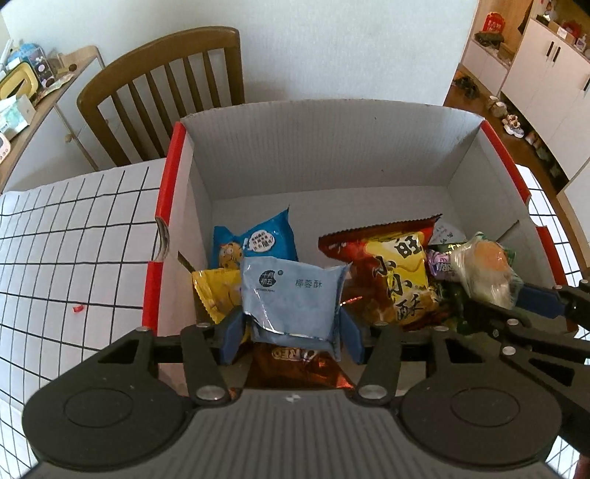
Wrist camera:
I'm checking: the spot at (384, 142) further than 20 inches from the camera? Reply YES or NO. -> NO
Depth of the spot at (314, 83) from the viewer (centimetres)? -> 87.4 centimetres
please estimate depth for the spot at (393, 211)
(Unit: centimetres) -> 27.6 centimetres
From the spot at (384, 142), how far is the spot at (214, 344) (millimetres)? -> 224 millimetres
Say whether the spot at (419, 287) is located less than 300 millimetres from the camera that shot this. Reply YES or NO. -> YES
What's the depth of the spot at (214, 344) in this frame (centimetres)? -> 9.1 centimetres
